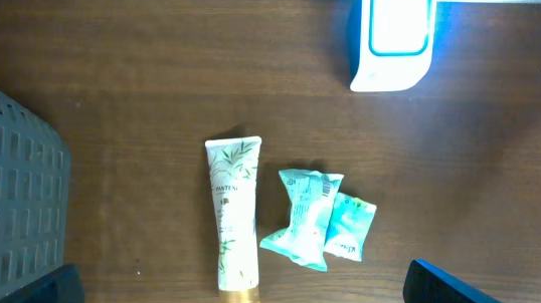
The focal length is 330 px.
Operator: Turn the image a quarter turn counterclockwise. Which of the teal pouch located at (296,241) or the gold cap located at (239,301) would then be further right?
Robot: the gold cap
Operator: Coming at the teal pouch from the side nearest the gripper: is that from the left or right in the image?
Robot: left
